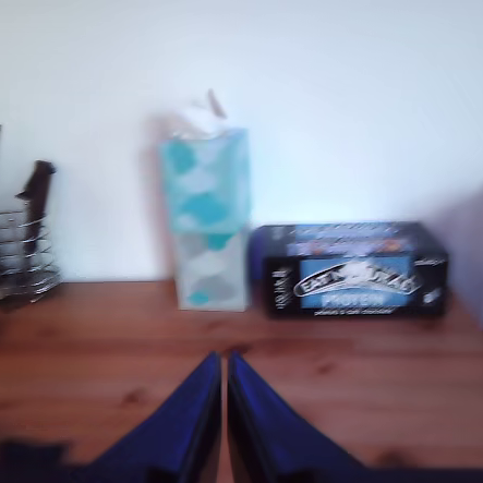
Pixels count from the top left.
How long is the black protein-bar box at its longest point, in centimetres?
Answer:
22.9
How far away from the viewer does the black protein-bar box sit, in centimetres?
Answer:
63.1
